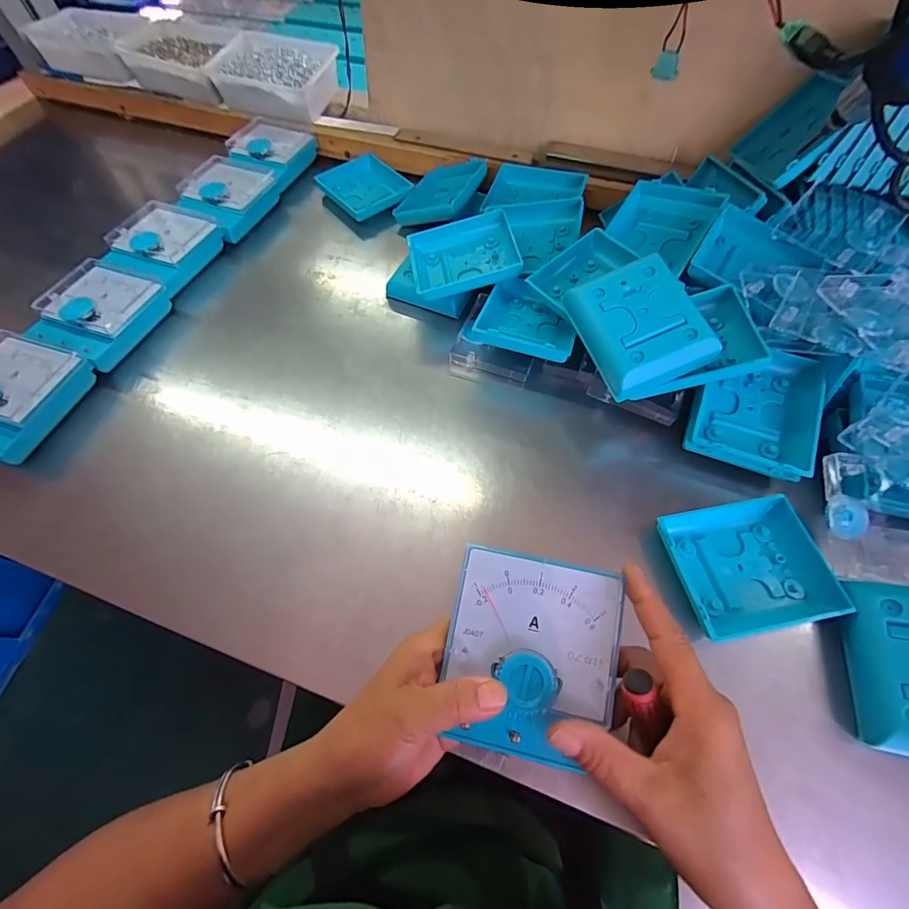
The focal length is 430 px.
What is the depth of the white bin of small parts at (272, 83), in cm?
64.7
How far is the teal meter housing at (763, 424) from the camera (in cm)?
38.0
